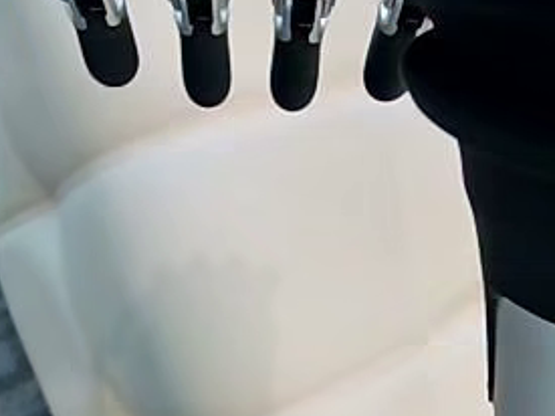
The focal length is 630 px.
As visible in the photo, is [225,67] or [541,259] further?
[225,67]

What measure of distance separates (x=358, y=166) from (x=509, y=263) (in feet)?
1.171

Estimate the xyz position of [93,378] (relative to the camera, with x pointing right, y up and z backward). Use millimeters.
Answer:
(-136, -126, -454)

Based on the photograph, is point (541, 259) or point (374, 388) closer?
point (541, 259)

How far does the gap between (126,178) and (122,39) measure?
0.216m

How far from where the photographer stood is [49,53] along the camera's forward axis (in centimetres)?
37.6

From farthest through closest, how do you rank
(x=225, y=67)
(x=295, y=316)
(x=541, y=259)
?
(x=295, y=316)
(x=225, y=67)
(x=541, y=259)

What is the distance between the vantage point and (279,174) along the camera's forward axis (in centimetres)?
38.2

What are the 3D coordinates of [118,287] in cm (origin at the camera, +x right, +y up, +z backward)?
(-10.2, -5.1, -39.2)

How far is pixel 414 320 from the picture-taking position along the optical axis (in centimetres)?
42.2

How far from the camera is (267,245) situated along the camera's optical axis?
0.371m

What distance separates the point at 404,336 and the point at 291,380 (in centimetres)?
8.9

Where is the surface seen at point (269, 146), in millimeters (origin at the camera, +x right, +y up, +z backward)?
(-6, 37, -381)

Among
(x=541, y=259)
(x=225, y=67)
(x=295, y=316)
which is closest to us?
(x=541, y=259)

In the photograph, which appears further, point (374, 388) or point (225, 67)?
point (374, 388)

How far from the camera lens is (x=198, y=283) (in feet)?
1.190

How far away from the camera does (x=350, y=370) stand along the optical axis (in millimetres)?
386

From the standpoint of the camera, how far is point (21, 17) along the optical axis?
15.17 inches

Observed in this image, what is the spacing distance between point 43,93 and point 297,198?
172 mm

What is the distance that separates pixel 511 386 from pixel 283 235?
0.306 meters

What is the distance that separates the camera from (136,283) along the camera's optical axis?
0.380 metres

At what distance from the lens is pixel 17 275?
20.16 inches

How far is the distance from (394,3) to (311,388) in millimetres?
274
